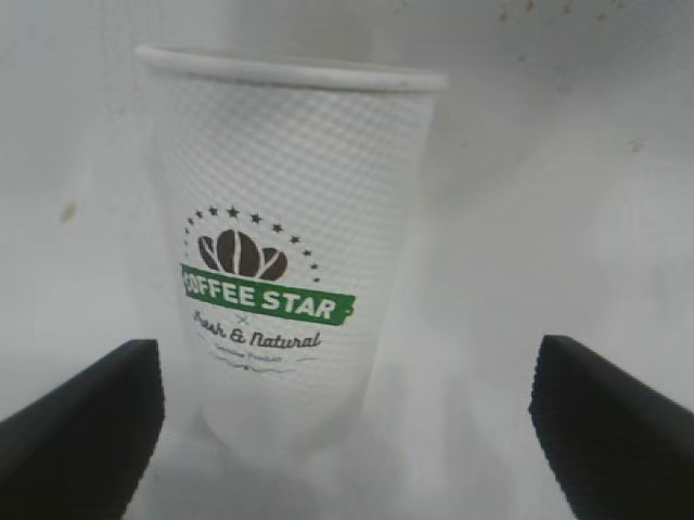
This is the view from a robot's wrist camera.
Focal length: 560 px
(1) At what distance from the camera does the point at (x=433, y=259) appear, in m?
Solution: 0.218
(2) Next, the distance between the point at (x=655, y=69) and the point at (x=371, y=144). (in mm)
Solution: 122
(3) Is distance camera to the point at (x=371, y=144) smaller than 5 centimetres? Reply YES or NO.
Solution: NO
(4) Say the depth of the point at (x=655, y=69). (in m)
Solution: 0.191
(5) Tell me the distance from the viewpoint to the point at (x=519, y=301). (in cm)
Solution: 22.0
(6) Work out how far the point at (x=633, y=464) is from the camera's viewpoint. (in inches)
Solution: 3.2
